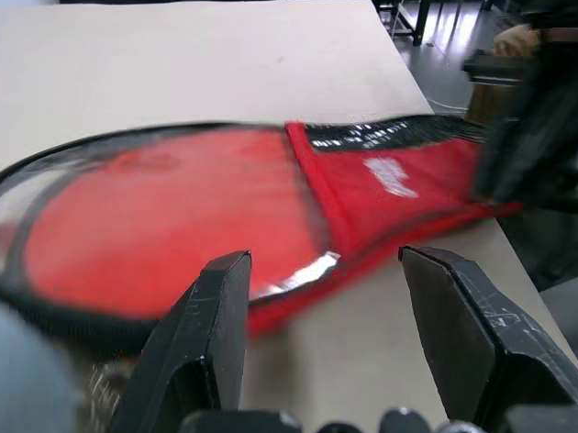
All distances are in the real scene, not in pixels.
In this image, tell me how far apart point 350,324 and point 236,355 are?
0.072 meters

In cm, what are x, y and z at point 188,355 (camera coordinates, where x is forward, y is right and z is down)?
(6.0, -1.7, 2.3)

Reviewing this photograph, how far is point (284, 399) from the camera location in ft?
0.411

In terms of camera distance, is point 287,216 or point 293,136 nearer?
point 287,216

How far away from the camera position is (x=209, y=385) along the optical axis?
62mm

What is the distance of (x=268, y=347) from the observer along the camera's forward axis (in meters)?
0.138

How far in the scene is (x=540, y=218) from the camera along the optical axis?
162 mm

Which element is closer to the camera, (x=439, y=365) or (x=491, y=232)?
(x=439, y=365)

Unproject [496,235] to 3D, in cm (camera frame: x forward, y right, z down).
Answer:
(17.3, 10.0, 0.9)

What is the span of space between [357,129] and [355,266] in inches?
4.31

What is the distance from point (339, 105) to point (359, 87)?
4.1 cm

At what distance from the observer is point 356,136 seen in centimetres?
22.4

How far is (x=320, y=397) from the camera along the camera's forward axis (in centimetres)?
12.3

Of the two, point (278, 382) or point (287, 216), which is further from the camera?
point (287, 216)

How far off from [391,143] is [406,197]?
1.90 inches

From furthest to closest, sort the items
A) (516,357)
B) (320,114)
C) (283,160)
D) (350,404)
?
(320,114) > (283,160) > (350,404) > (516,357)

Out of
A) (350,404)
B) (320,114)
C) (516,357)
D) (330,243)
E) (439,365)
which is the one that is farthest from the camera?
(320,114)

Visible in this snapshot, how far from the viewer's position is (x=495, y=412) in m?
0.063

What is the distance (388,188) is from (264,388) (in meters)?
0.114

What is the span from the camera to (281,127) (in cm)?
23.3

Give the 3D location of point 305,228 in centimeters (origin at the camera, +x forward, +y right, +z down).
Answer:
(16.5, 0.8, 0.6)

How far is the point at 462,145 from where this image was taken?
0.212m

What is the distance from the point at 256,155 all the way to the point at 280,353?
0.373ft
